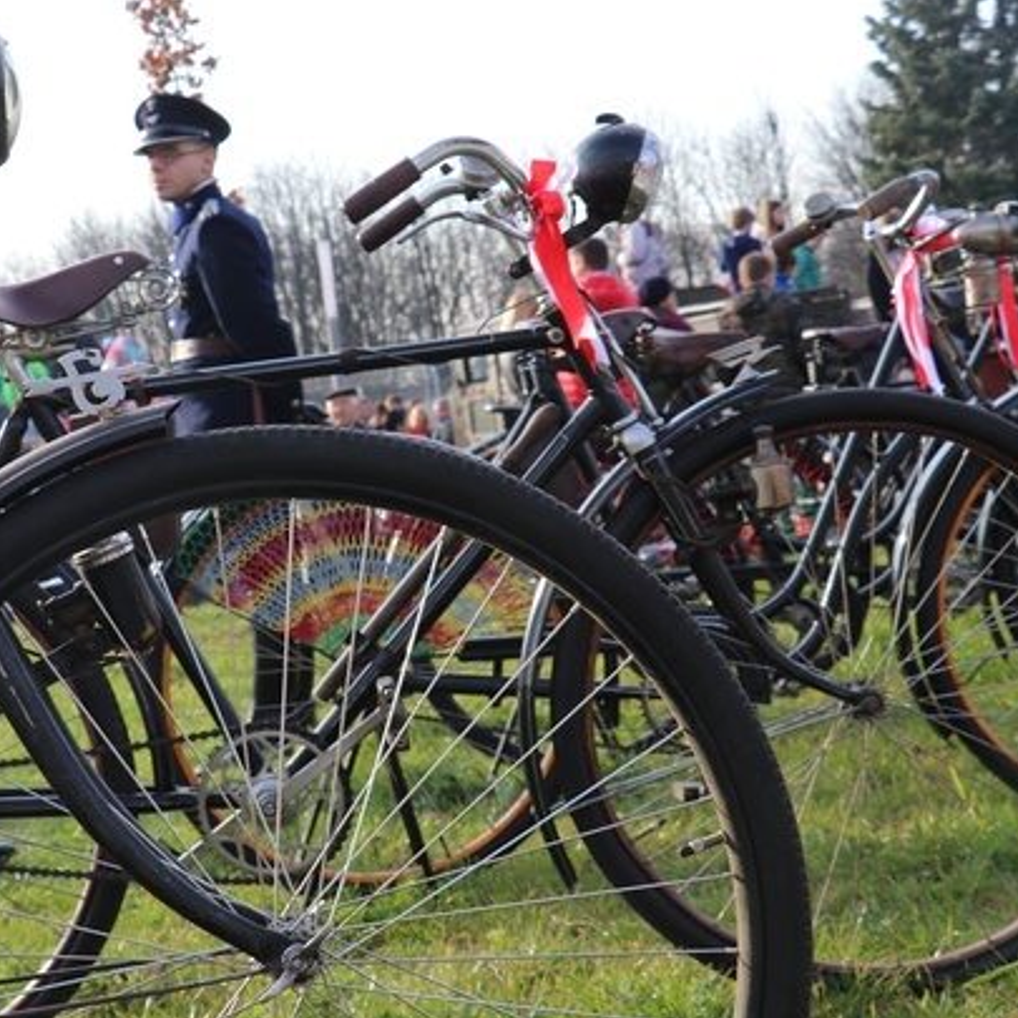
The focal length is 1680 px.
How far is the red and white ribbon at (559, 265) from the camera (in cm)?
307.4
